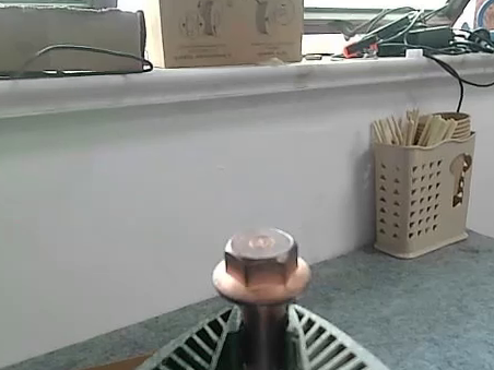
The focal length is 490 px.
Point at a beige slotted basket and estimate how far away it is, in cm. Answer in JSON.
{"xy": [423, 182], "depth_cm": 63.3}
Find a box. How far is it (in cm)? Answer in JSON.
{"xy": [204, 24], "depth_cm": 52.0}
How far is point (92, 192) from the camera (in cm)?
48.2
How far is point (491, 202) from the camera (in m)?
0.823
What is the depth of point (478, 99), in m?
0.729
